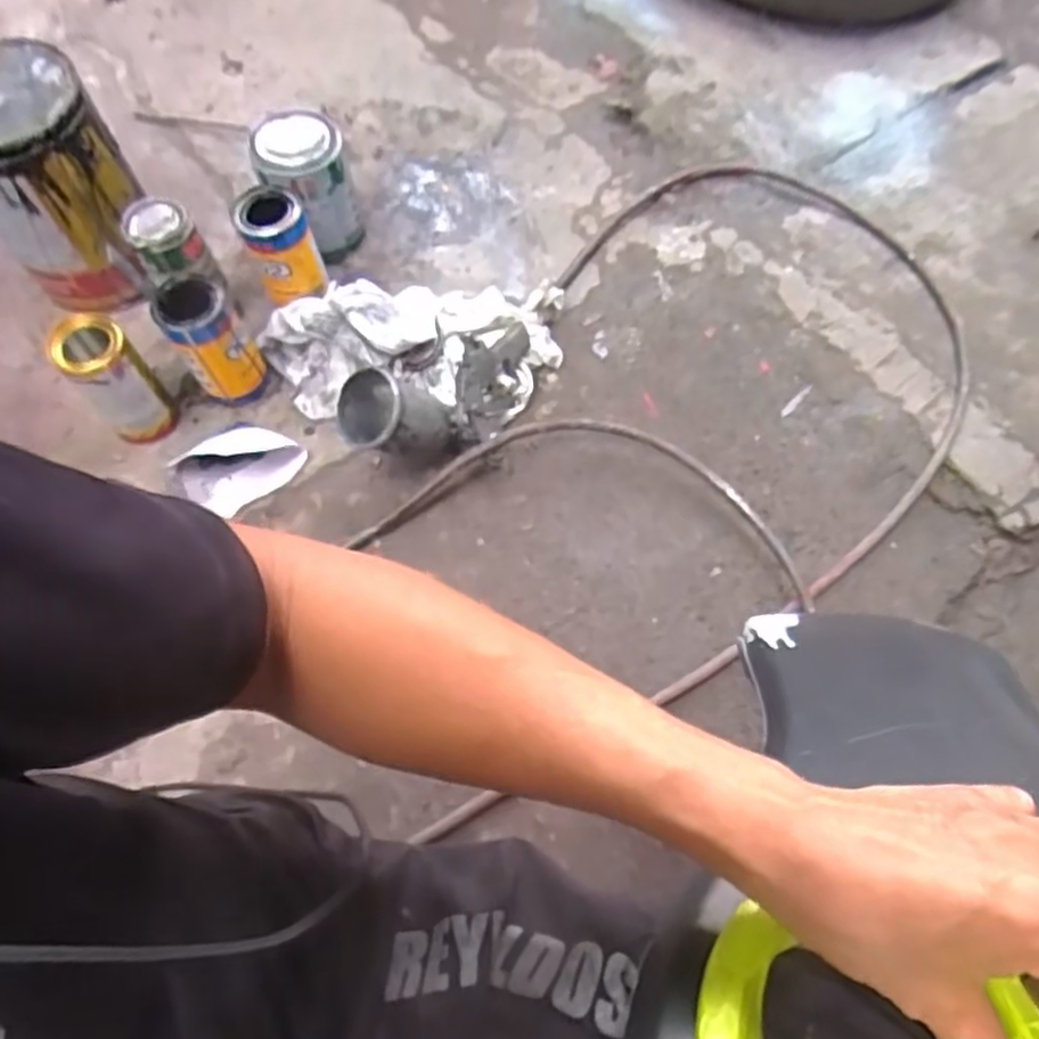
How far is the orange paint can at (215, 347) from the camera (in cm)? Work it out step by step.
Edge pixels: (171, 279), (249, 401)
True size ≈ 15.7 cm
Size in pixels = sqrt((249 - 171)^2 + (401 - 279)^2) = 145 px
Focal length ≈ 770 px
Depth = focal length * true size / size in pixels = 770 * 15.7 / 145 = 83.4 cm
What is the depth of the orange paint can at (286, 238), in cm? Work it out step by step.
Edge pixels: (255, 186), (300, 299)
True size ≈ 13.9 cm
Size in pixels = sqrt((300 - 255)^2 + (299 - 186)^2) = 122 px
Depth = focal length * true size / size in pixels = 770 * 13.9 / 122 = 87.7 cm
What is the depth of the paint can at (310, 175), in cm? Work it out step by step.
Edge pixels: (262, 118), (362, 241)
True size ≈ 19.0 cm
Size in pixels = sqrt((362 - 262)^2 + (241 - 118)^2) = 159 px
Depth = focal length * true size / size in pixels = 770 * 19.0 / 159 = 92.0 cm
